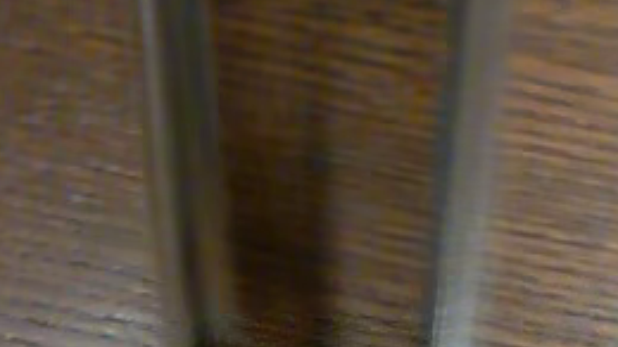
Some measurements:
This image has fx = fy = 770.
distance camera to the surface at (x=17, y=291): 10 cm.
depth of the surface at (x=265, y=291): 9 cm.
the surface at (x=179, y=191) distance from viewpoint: 9 cm.
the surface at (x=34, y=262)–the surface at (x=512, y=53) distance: 6 cm.
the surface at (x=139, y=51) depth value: 9 cm.
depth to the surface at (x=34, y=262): 10 cm.
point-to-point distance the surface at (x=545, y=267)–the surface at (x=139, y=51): 5 cm.
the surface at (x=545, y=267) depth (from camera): 9 cm.
